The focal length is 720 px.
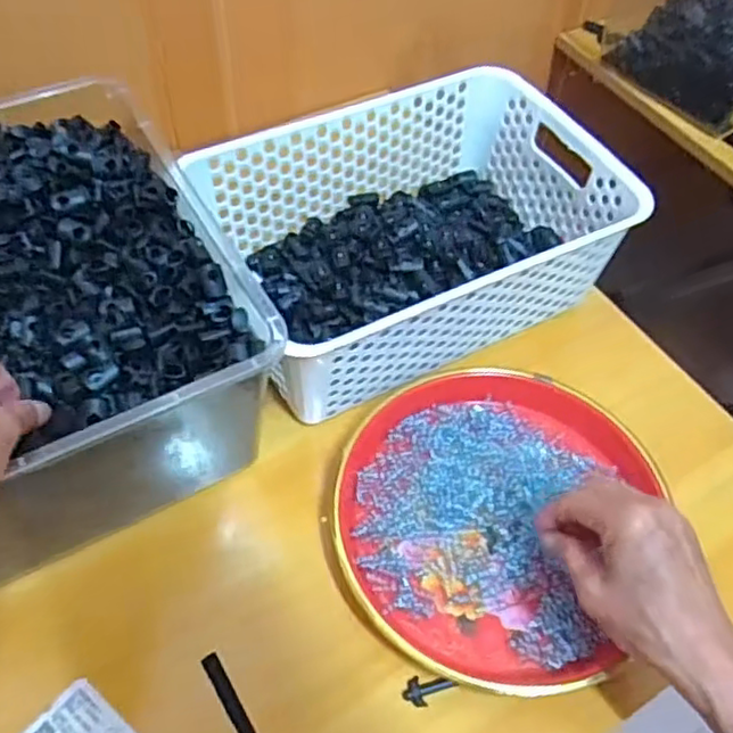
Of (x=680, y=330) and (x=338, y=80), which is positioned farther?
(x=680, y=330)

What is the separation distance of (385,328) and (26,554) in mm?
274

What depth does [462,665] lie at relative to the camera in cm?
43.2

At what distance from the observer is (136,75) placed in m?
0.666

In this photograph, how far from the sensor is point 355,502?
0.485 meters

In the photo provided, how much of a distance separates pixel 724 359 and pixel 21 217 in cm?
99.6

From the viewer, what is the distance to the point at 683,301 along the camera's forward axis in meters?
1.134

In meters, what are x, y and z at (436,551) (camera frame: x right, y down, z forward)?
(0.046, 0.122, 0.471)

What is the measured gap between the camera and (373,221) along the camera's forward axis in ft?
1.914

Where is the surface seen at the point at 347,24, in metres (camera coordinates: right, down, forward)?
(-0.019, -0.342, 0.716)

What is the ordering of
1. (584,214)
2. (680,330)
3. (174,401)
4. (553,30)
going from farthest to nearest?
(680,330), (553,30), (584,214), (174,401)

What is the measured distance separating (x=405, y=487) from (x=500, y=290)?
15.2 centimetres

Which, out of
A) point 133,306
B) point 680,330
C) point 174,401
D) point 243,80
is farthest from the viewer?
point 680,330

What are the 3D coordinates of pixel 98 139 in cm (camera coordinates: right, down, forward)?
(-18.4, -15.5, 49.0)

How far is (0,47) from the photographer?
635 mm

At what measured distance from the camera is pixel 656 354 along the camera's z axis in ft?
1.897

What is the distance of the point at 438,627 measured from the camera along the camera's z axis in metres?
0.444

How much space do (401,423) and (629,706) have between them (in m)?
0.228

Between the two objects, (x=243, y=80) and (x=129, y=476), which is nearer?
(x=129, y=476)

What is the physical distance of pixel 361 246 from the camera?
0.581 meters

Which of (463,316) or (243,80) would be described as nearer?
(463,316)

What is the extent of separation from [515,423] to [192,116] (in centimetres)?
43.7

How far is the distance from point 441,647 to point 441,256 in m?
0.296
